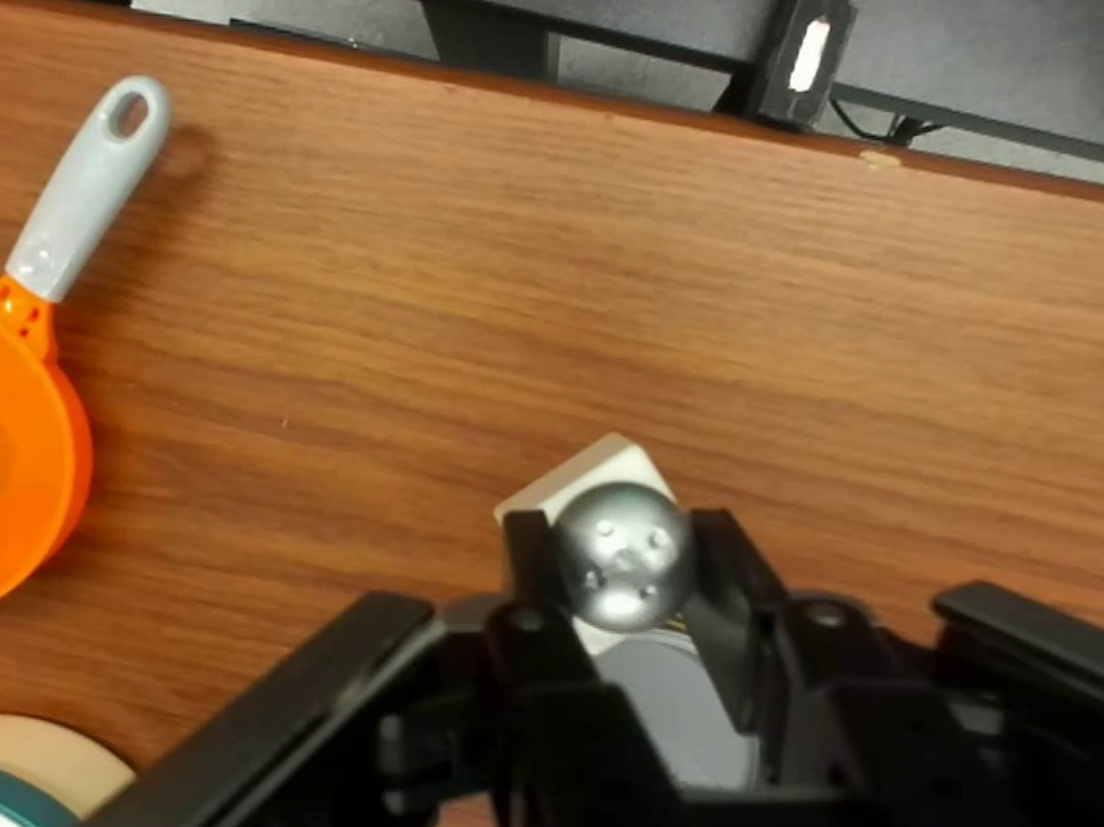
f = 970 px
The z-distance from the camera to the handle located at (110, 156) is 10 inches.
